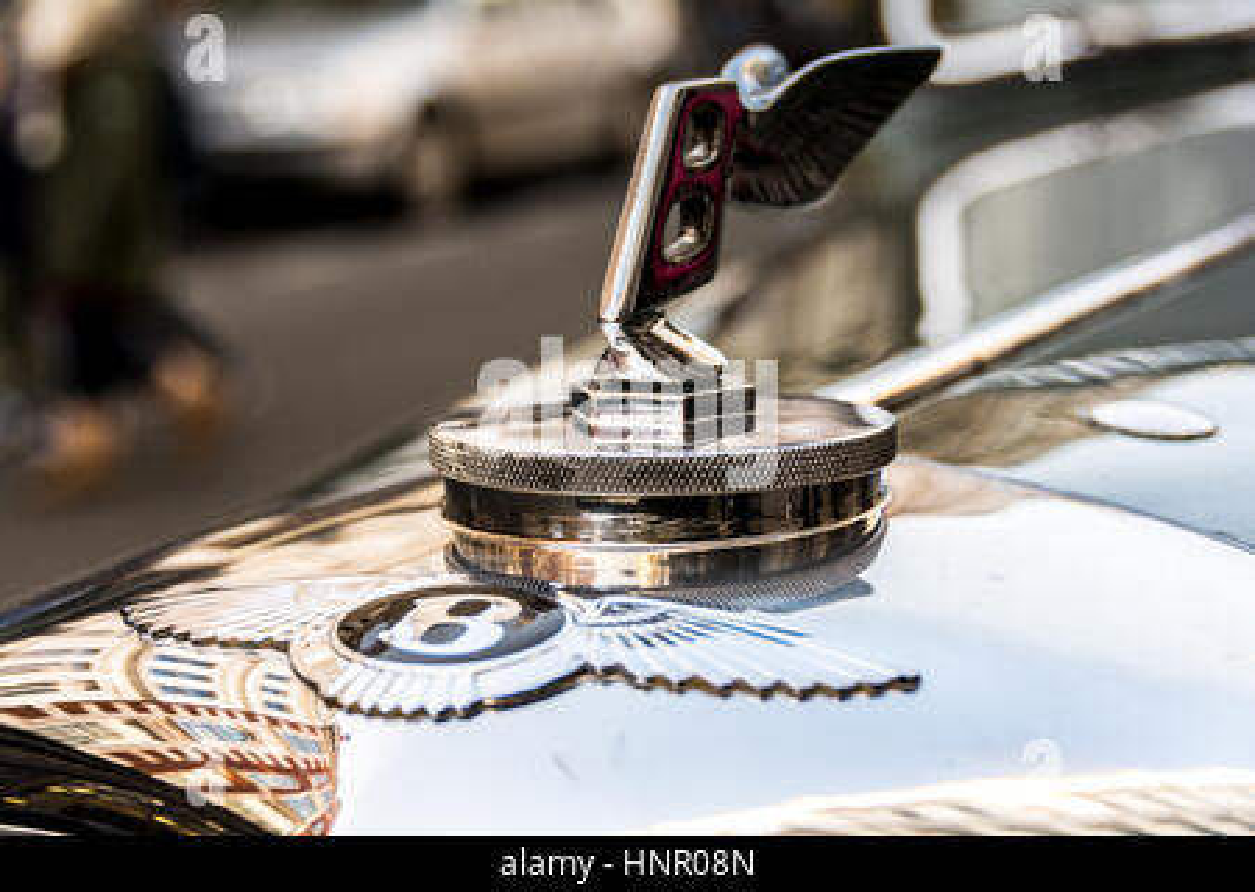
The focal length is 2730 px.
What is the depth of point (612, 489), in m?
0.54
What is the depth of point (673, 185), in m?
0.56
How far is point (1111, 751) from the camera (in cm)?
49.8
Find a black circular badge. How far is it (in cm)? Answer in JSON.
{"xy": [450, 625], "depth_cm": 52.7}
